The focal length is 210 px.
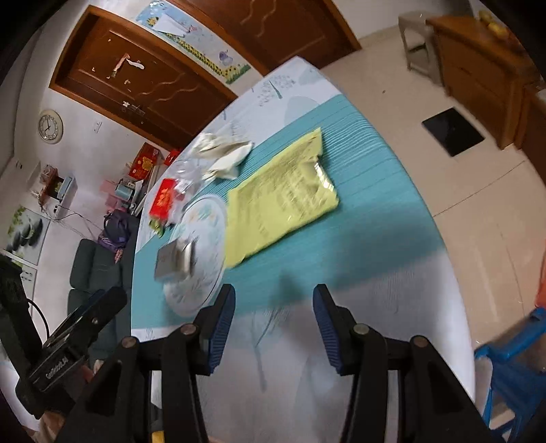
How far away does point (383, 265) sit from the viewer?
141mm

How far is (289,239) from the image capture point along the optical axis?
20.4 centimetres

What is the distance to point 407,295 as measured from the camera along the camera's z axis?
12.3 cm

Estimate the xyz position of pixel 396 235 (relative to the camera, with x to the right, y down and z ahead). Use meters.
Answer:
(0.095, 0.001, 0.141)

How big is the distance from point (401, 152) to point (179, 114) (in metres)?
2.01

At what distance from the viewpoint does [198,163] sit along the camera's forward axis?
1.369 feet

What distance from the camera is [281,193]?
19.0 cm

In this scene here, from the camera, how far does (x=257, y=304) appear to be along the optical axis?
20.3 centimetres

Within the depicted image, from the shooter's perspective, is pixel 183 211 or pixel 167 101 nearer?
pixel 183 211

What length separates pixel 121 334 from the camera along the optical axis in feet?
4.03

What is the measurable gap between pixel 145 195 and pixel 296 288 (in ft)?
6.16

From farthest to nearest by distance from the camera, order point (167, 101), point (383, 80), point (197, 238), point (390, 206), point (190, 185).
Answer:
point (167, 101) > point (383, 80) > point (190, 185) > point (197, 238) > point (390, 206)

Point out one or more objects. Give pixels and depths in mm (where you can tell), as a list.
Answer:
- round floral plate (208, 238): 295 mm
- crumpled paper (225, 153): 282 mm
- yellow packet (283, 204): 188 mm
- grey wrapper (170, 260): 310 mm
- blue plastic chair (509, 356)
- red box (164, 197): 372 mm

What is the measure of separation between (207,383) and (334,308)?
8.94 inches

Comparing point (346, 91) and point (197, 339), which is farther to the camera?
point (346, 91)

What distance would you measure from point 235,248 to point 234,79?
1796 millimetres

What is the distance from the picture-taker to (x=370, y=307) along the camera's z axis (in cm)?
13.8

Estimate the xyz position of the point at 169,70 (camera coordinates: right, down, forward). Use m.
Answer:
(-0.945, -1.498, 1.282)
